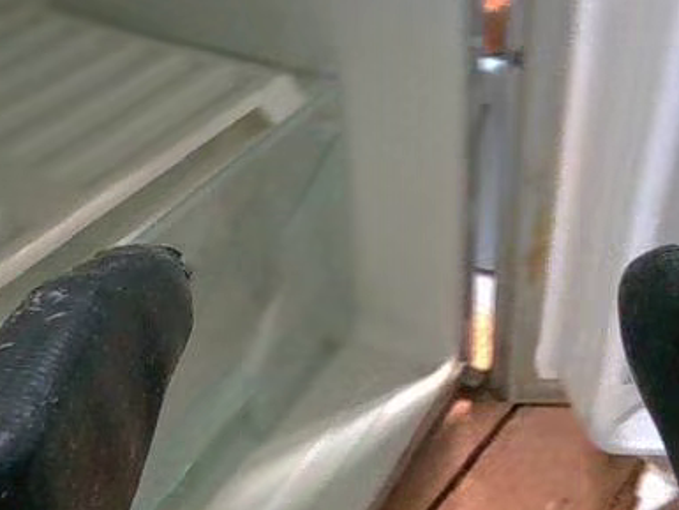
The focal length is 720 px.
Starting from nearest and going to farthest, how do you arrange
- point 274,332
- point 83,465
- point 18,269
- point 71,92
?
point 83,465 → point 18,269 → point 71,92 → point 274,332

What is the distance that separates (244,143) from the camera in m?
0.386

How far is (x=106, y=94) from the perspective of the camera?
0.394 metres

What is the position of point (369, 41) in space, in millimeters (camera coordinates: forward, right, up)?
(401, 17, 119)

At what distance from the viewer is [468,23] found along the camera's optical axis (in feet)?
1.205

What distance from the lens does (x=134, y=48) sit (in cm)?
42.7

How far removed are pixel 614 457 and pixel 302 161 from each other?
32.2 centimetres

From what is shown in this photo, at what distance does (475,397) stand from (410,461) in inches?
2.89

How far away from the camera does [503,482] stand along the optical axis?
1.732 ft

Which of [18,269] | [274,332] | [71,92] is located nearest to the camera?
[18,269]

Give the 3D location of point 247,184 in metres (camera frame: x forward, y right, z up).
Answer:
(0.400, -0.050, 0.039)

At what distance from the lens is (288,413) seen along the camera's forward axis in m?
0.518

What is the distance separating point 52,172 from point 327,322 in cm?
24.7

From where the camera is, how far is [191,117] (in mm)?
372

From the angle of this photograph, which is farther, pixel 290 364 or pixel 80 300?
pixel 290 364

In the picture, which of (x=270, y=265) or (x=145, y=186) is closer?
(x=145, y=186)

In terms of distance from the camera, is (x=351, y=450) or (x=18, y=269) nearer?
(x=18, y=269)

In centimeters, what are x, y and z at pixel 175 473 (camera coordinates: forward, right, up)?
(44.0, -9.9, -13.2)

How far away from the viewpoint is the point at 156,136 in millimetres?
361

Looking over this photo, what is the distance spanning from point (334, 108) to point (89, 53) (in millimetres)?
148

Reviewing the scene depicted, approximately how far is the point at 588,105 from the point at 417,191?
0.447 feet

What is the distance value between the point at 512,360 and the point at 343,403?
12.5cm

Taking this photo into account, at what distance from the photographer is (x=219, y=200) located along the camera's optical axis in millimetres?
386
